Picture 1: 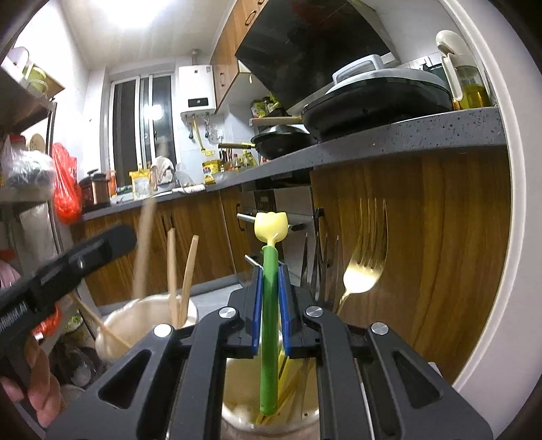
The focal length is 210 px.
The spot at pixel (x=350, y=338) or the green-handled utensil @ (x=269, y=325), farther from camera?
the green-handled utensil @ (x=269, y=325)
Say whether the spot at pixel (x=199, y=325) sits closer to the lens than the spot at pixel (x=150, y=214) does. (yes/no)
yes
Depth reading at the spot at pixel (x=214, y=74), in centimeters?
about 160.3 cm
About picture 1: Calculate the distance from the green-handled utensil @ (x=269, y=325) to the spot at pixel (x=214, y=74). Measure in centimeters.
about 217.1 cm
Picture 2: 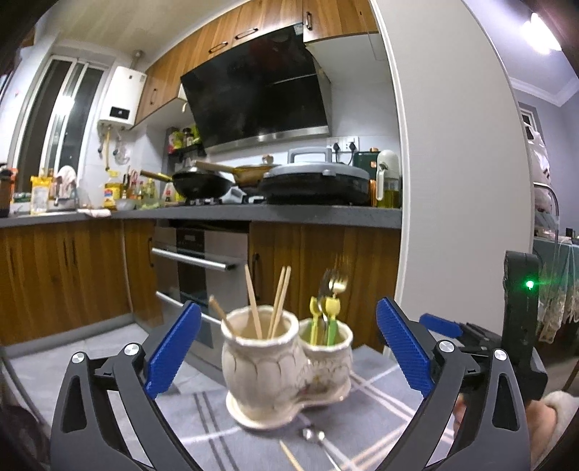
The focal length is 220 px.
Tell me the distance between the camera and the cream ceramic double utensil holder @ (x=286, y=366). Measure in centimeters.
about 20.2 cm
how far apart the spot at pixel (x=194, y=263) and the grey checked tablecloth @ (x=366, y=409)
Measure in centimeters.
about 68.5 cm
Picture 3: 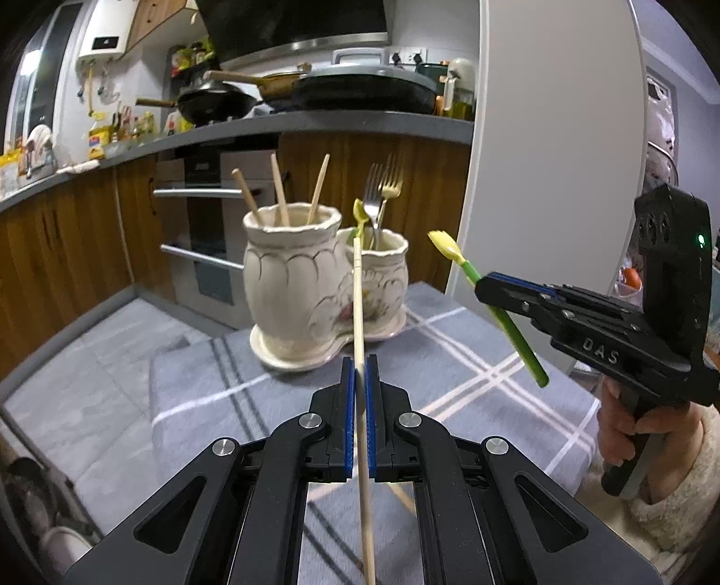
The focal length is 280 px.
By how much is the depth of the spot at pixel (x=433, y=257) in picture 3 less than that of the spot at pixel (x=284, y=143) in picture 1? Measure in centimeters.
47.6 cm
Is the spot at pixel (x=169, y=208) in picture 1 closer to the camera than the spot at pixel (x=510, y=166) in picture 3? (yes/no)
no
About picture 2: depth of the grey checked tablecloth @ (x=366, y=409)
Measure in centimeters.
about 24.1 cm
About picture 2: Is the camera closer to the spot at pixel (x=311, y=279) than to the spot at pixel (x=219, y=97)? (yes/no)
yes
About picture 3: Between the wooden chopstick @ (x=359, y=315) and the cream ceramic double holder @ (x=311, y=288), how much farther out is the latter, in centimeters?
about 7.1 cm
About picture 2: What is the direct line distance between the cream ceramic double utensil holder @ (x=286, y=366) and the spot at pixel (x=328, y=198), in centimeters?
about 42.2 cm
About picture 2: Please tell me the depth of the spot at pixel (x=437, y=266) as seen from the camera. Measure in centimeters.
about 33.9 cm
